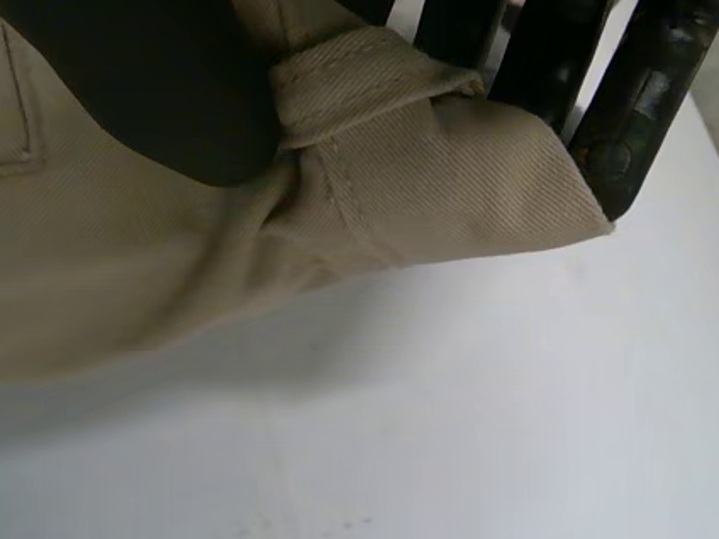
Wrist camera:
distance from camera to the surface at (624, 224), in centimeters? 38.3 centimeters
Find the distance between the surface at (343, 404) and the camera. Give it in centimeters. 20.6 centimeters
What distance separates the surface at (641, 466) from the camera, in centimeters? 30.4 centimeters
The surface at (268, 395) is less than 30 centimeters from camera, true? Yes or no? Yes
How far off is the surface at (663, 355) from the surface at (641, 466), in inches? 3.1 inches
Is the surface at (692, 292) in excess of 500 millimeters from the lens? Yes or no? No
